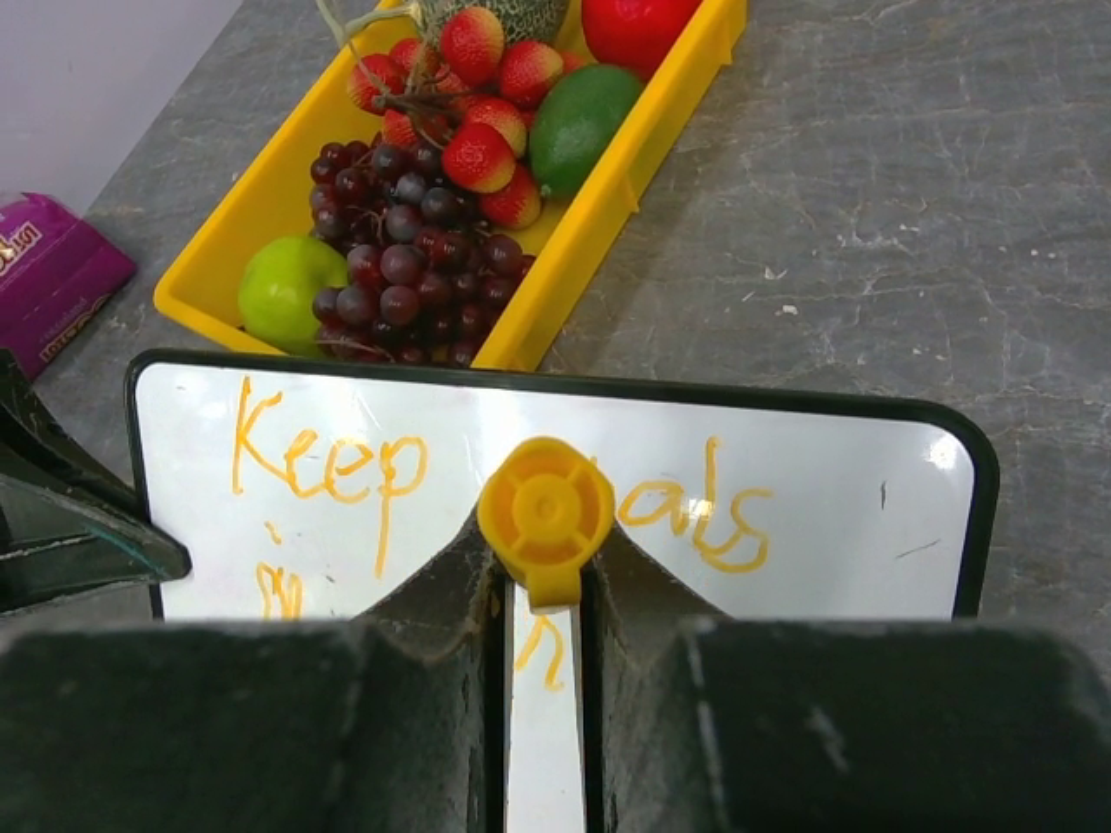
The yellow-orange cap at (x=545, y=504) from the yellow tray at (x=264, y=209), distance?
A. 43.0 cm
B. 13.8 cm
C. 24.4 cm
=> A. 43.0 cm
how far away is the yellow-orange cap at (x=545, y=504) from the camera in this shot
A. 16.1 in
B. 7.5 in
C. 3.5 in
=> C. 3.5 in
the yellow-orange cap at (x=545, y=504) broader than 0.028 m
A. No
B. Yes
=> A. No
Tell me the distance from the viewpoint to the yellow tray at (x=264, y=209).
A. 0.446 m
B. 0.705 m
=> A. 0.446 m
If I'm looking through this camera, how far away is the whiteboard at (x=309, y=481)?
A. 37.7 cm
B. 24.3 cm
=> B. 24.3 cm
